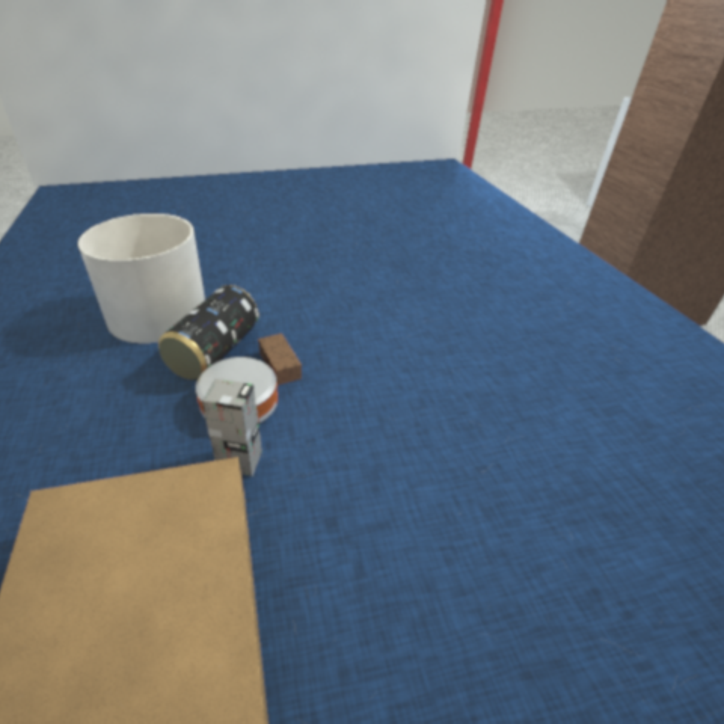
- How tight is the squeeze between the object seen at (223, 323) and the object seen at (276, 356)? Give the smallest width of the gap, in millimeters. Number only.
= 20
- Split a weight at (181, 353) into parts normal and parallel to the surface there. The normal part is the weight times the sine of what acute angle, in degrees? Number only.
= 0
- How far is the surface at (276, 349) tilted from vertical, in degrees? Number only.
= 90
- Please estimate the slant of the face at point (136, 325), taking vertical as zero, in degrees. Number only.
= 1
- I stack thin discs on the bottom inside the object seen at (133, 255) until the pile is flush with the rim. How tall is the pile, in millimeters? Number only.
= 112
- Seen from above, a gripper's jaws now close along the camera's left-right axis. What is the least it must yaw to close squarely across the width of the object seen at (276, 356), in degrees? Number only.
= 29
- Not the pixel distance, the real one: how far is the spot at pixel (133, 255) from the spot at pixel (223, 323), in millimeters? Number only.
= 218
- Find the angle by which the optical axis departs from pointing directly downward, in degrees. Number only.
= 51
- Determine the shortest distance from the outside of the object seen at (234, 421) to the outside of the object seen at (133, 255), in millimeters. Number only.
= 210
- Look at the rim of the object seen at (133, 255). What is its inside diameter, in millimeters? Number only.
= 132
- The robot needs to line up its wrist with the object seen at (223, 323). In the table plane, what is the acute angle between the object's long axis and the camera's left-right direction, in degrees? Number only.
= 69
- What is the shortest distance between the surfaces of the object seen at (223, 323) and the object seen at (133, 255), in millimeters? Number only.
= 22
